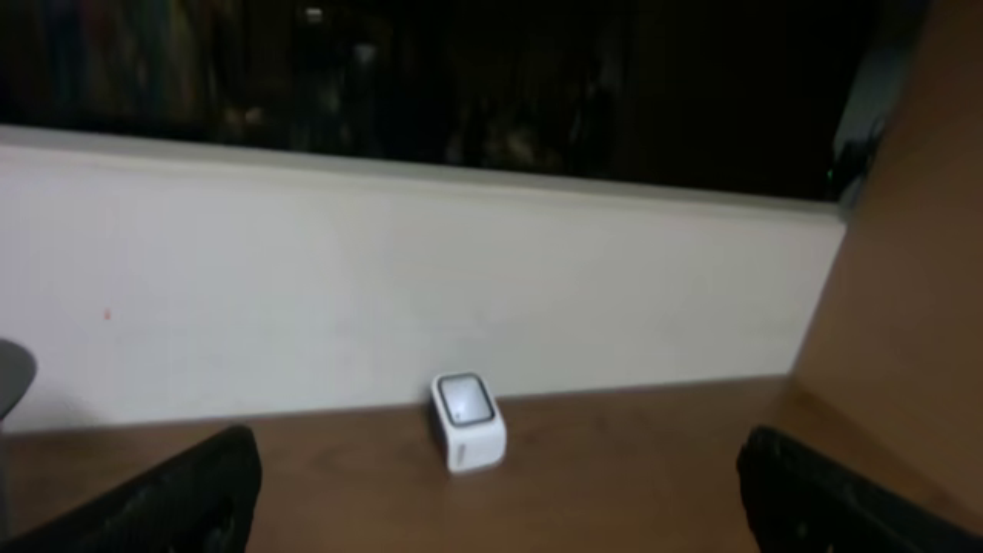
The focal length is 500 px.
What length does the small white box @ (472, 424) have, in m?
0.14

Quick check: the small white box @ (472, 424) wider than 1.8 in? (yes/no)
yes

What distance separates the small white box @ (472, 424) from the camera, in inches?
27

